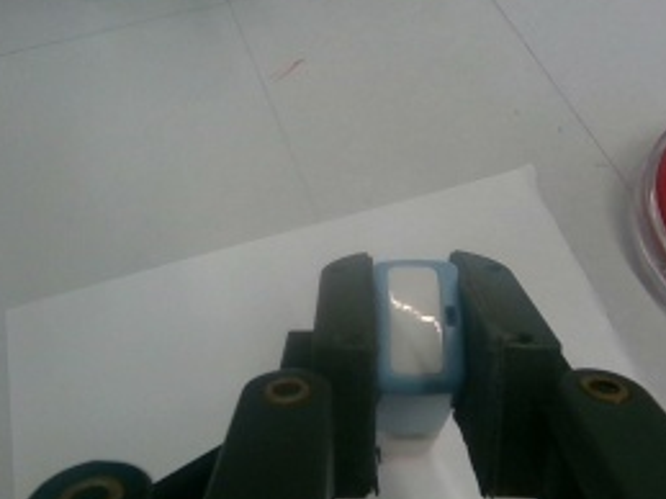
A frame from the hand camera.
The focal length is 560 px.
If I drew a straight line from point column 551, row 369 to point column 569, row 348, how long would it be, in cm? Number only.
8.4
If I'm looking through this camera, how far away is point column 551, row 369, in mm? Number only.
66
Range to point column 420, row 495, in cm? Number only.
12.6
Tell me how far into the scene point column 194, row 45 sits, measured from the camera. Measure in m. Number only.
0.197
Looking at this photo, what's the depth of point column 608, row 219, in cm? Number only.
16.0
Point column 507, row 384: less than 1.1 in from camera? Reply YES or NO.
NO
